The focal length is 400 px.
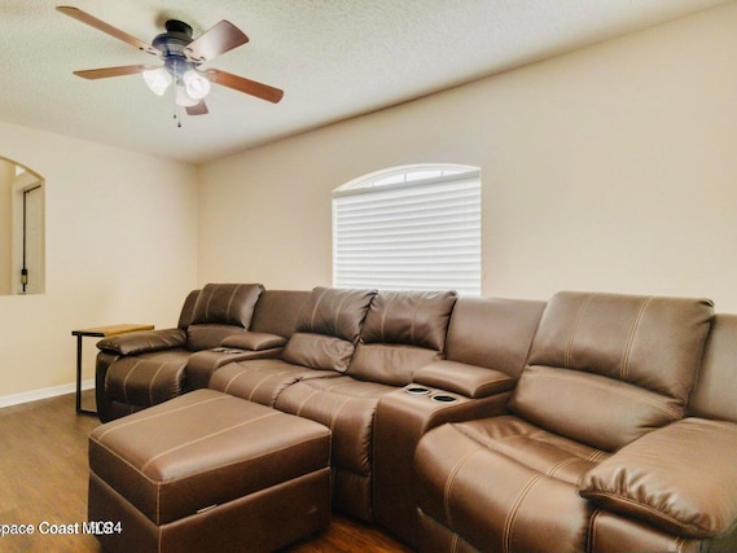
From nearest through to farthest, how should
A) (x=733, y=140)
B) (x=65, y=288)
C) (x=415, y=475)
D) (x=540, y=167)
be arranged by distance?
1. (x=415, y=475)
2. (x=733, y=140)
3. (x=540, y=167)
4. (x=65, y=288)

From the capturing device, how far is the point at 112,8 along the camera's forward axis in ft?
6.40

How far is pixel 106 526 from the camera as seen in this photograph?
5.20 ft

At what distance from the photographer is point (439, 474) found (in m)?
1.46

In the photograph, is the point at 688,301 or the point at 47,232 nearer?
the point at 688,301

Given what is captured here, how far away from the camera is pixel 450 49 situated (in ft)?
7.79

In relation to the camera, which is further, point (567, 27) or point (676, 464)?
point (567, 27)

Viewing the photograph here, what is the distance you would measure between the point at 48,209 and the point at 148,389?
2.28 m

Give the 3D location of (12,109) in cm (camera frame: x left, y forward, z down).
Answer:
(287, 314, -135)

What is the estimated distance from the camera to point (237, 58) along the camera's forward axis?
2457 mm

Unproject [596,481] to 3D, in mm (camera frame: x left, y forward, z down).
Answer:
(-602, 1091, 542)

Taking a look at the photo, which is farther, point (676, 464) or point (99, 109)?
point (99, 109)

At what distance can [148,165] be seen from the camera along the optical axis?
178 inches

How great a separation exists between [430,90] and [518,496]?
2.62 meters

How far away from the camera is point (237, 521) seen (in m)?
1.50

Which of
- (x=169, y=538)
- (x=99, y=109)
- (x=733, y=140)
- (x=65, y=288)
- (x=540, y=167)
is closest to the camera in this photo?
(x=169, y=538)

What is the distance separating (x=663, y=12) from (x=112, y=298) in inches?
196

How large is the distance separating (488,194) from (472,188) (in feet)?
0.55

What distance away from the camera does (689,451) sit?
3.91 feet

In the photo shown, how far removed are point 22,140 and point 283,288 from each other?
2.69m

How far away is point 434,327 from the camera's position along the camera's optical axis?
2437mm

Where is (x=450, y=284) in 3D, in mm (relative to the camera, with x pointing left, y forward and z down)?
(-602, 3019, 57)

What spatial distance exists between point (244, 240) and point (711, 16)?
3.99 metres
